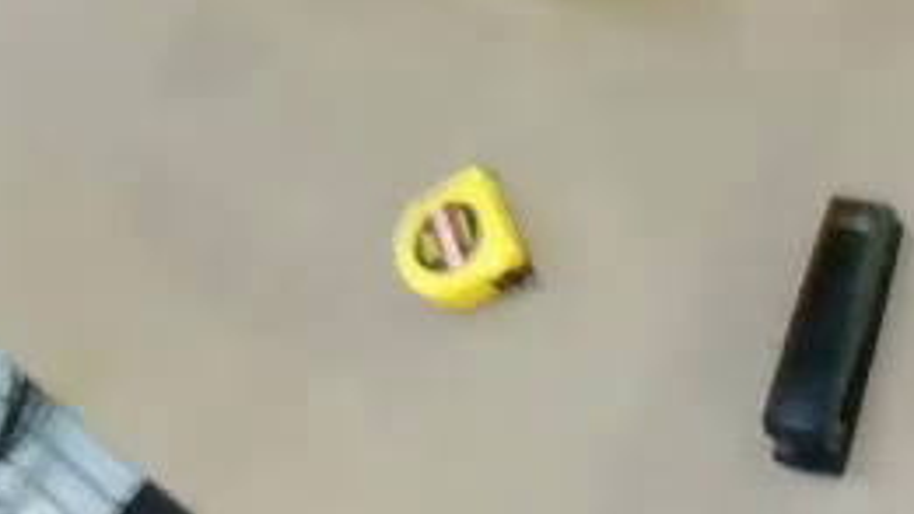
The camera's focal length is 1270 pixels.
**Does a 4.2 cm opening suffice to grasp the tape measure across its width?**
no

